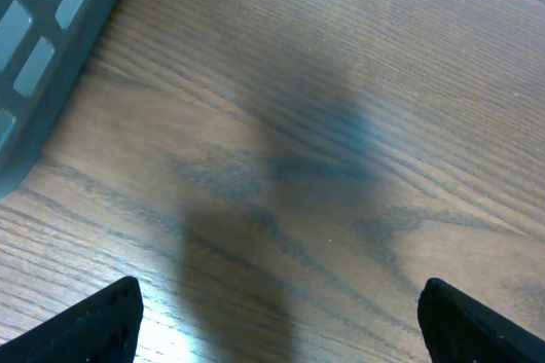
Prompt: Tell me how far the end effector's fingertips are from the grey plastic basket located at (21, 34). Report lengths in centimeters. Just the number.
Response: 14.1

